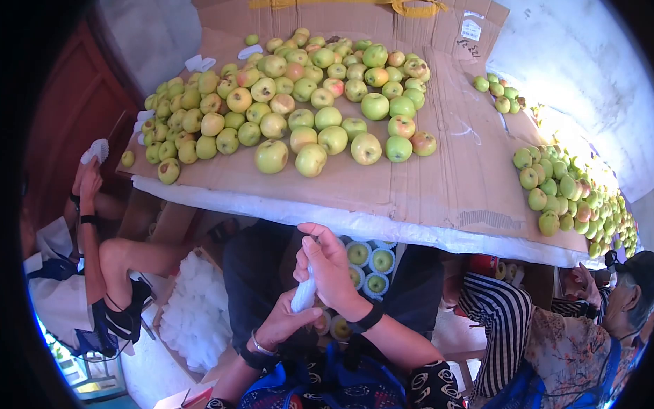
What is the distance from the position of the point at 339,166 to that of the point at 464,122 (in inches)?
15.97

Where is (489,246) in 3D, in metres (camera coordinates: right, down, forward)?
(0.363, 0.094, 0.376)

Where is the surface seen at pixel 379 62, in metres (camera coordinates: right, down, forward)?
(0.134, -0.393, 0.485)

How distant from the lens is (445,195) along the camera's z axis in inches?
16.36

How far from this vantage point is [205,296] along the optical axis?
1.623 ft

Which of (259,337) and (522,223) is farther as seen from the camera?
(522,223)

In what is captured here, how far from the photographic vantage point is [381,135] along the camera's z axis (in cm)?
51.1

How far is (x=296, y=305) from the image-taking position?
0.961ft

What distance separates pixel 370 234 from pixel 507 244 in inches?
13.74

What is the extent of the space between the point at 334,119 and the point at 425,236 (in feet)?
1.04

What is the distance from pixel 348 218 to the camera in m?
0.42

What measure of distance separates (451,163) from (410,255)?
26.3 centimetres

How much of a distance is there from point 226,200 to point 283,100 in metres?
0.27

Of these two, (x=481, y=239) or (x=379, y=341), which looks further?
(x=481, y=239)

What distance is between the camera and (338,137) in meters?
0.42

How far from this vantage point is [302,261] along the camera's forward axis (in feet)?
0.93

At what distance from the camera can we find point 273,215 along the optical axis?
1.414ft

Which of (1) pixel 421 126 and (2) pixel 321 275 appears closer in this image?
(2) pixel 321 275

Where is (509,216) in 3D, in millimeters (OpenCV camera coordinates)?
(448, 27, 385)

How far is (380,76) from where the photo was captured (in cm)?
49.1

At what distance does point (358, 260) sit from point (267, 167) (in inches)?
15.36
